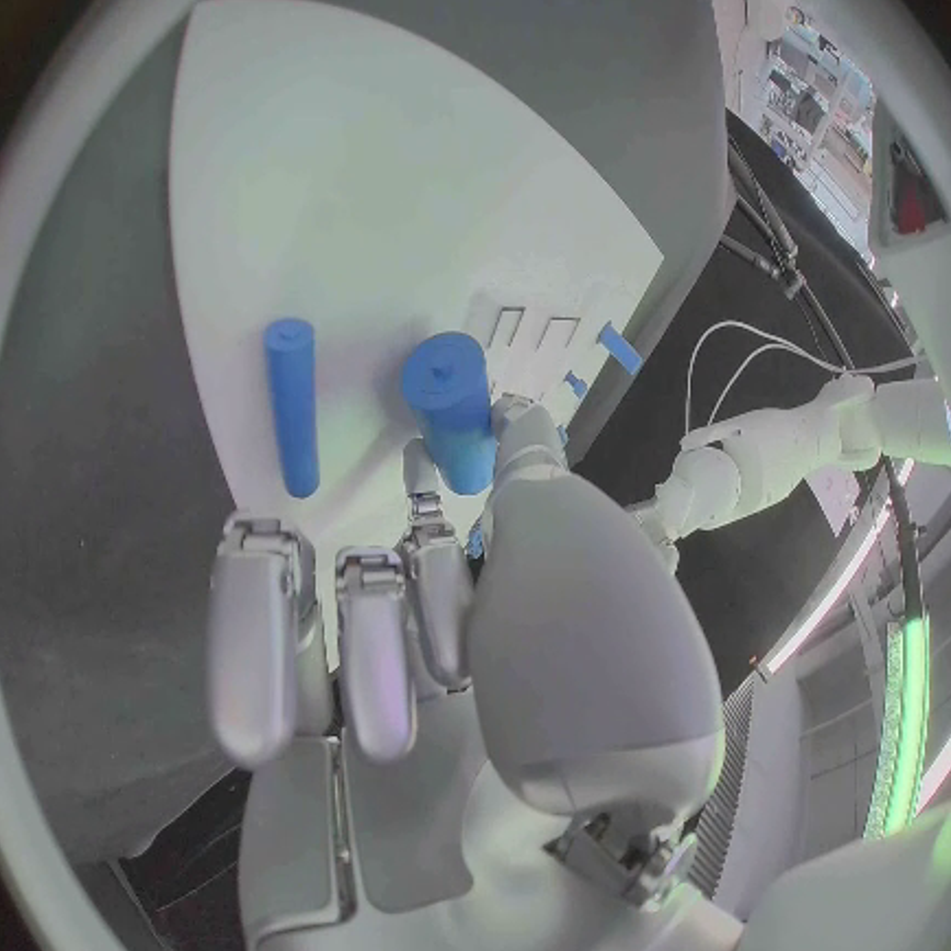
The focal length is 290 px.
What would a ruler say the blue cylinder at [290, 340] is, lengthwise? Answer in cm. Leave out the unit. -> 4.8
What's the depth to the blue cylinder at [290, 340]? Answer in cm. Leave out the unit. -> 6.1
